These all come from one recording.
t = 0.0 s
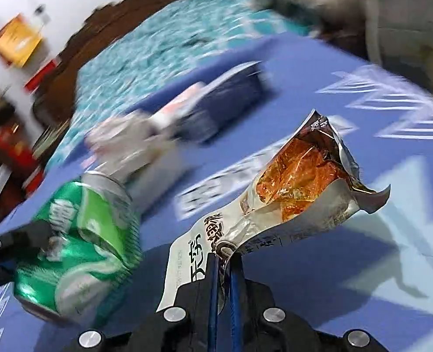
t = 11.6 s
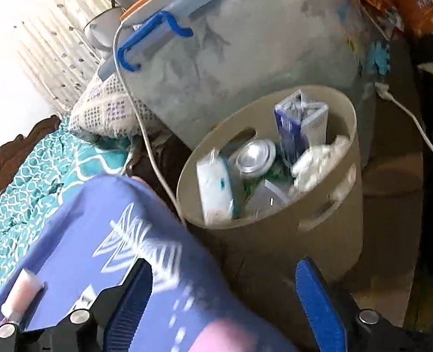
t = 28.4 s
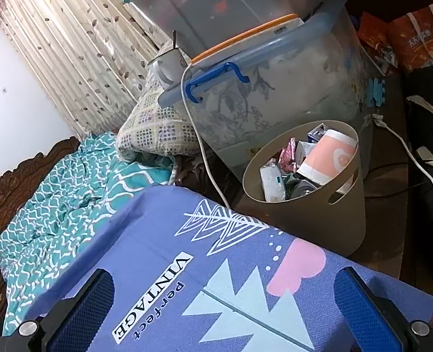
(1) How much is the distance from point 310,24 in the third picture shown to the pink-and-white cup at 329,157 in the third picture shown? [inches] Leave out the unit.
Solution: 9.5
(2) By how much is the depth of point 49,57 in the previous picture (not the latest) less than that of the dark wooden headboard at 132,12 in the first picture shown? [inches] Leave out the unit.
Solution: 10.8
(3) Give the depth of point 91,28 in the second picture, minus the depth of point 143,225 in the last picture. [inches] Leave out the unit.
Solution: -7.1
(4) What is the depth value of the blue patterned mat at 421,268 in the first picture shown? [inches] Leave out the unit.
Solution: 4.2
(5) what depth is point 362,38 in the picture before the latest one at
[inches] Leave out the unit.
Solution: 17.7
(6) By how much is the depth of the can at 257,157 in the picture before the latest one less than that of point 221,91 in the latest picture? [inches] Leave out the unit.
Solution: 8.6
